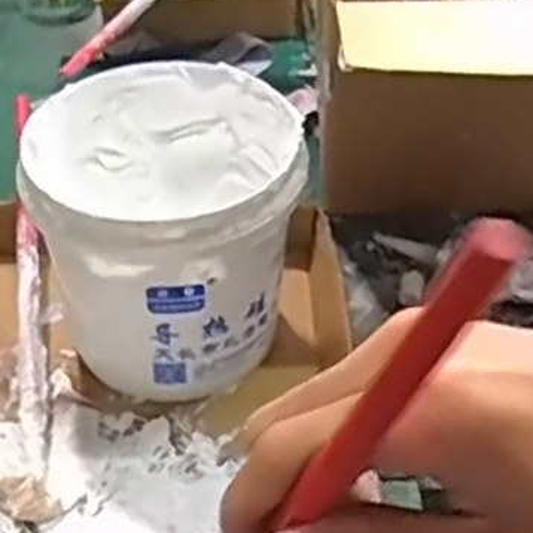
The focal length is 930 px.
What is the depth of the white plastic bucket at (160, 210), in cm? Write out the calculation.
Edge pixels: (160, 60), (160, 401)
Physical size: about 16.3 cm
Apparent size = 401 - 60 = 341 px
Depth = focal length * physical size / apparent size = 930 * 16.3 / 341 = 44.5 cm
